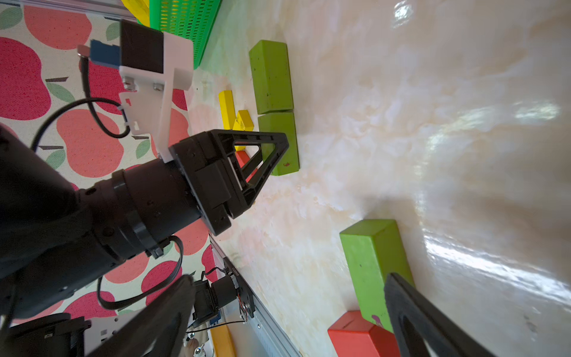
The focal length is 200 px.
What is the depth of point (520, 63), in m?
0.09
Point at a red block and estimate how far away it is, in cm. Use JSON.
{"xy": [357, 337], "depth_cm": 15.9}
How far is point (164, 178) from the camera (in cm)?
13.5
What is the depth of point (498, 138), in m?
0.10
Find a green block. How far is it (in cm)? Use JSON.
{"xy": [371, 242], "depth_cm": 13.0}
